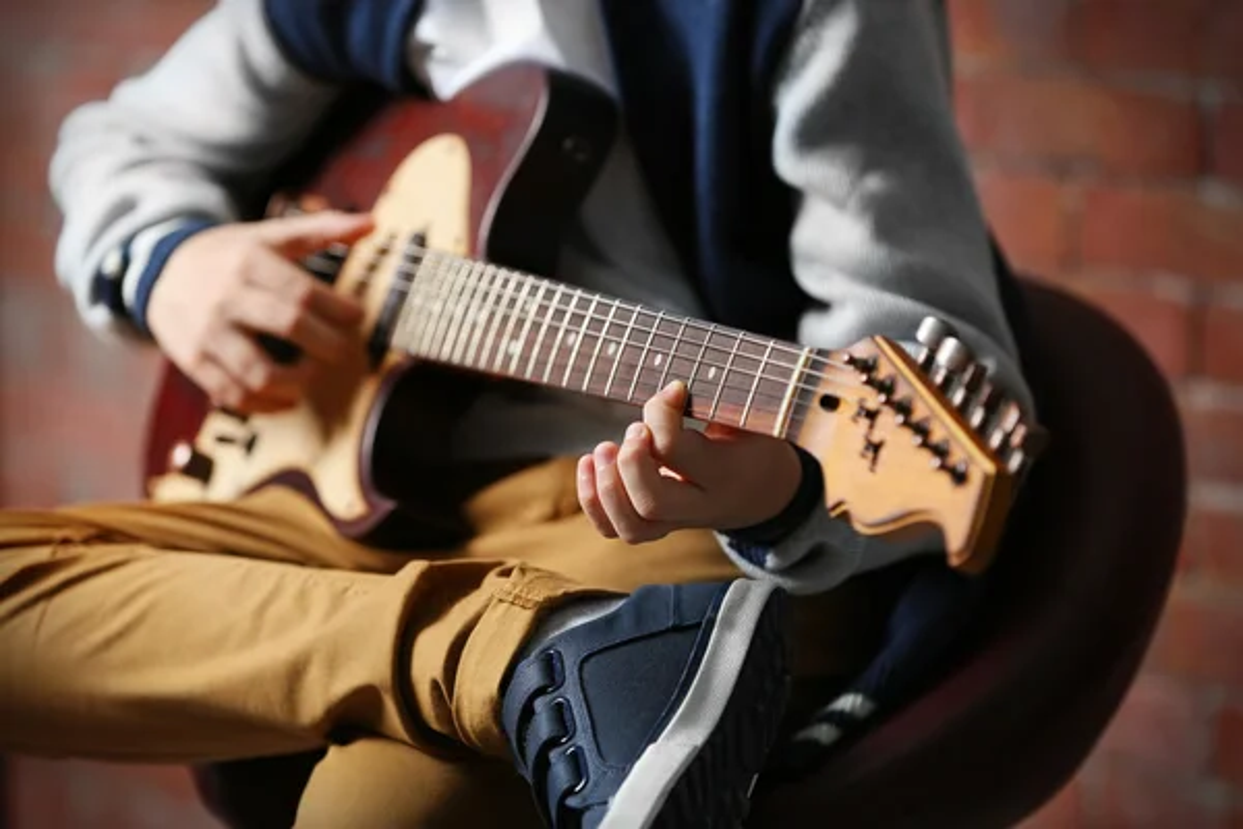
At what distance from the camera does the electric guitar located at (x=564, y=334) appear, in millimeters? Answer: Its depth is about 1904 mm.
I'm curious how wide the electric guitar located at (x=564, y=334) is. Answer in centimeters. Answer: About 35.4 cm, judging by the image.
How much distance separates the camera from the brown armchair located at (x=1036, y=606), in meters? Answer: Looks like 1.975 m.
